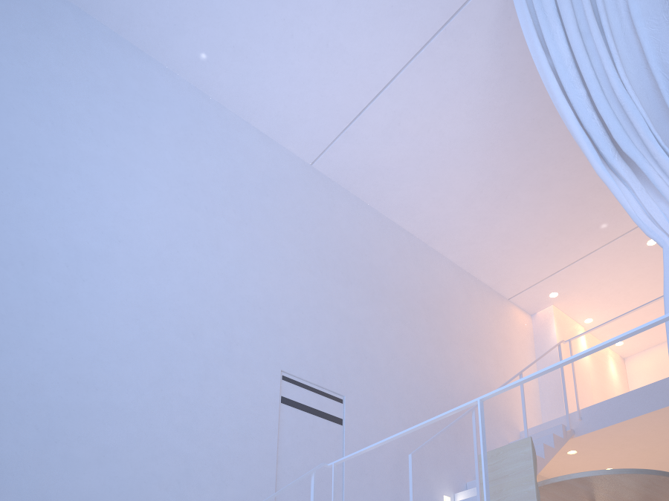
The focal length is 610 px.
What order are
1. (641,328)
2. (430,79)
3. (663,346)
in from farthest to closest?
1. (663,346)
2. (430,79)
3. (641,328)

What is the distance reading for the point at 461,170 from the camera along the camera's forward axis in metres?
3.65

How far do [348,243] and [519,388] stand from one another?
1537mm

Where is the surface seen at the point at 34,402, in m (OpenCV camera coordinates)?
(-0.98, 0.47, 1.99)

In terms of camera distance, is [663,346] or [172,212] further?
[663,346]

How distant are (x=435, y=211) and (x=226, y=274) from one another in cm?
150

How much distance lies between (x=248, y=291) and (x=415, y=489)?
49.3 inches

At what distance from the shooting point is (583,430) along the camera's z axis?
347cm

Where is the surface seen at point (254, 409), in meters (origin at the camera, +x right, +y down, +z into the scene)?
(-0.34, 0.63, 2.55)

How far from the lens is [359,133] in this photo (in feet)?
11.5

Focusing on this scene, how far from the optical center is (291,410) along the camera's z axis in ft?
8.79

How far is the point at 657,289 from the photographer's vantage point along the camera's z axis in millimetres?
4346

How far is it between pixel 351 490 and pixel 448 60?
194cm

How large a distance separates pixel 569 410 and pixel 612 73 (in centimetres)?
251

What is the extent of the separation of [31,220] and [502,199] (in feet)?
8.07

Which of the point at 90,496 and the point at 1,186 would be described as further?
the point at 1,186

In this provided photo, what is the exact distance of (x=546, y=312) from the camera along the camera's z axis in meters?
4.50

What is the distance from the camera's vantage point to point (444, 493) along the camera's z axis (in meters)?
3.05

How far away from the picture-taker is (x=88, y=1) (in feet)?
10.1

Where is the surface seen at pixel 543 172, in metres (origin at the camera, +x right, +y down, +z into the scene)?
(1.11, -0.38, 3.65)

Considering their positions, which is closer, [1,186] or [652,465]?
[1,186]

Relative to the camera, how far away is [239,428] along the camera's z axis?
2444 mm

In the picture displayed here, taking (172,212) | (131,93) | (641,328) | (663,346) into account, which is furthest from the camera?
(663,346)
